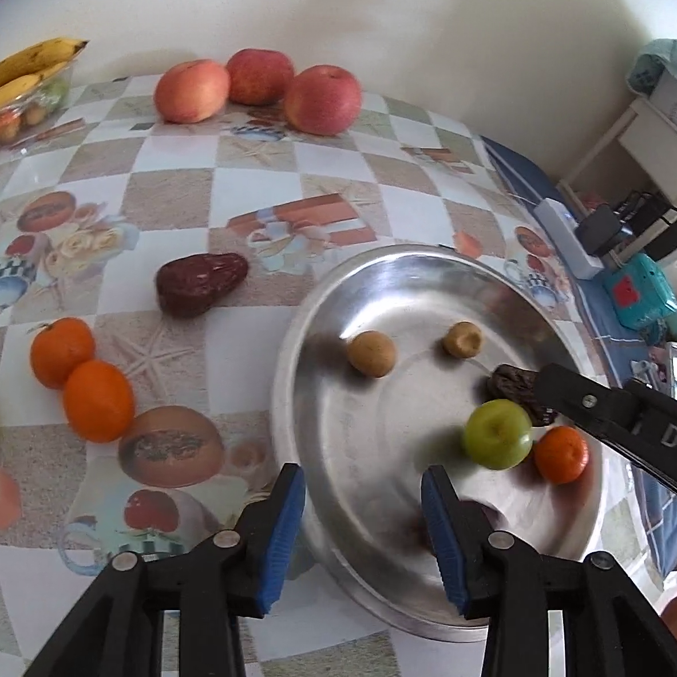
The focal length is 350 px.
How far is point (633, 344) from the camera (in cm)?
37.5
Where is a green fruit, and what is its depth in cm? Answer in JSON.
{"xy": [498, 430], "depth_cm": 17.9}
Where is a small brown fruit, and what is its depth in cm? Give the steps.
Location: (371, 350)
Opposite edges: (353, 338), (392, 368)
Span in the image = sqrt((392 - 353)^2 + (368 - 338)^2) = 49 px
Real span ≈ 2.6 cm
Depth = focal length * real span / span in the image = 350 * 2.6 / 49 = 18.6 cm
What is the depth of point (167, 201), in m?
0.192
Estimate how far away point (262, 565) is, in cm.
7.0
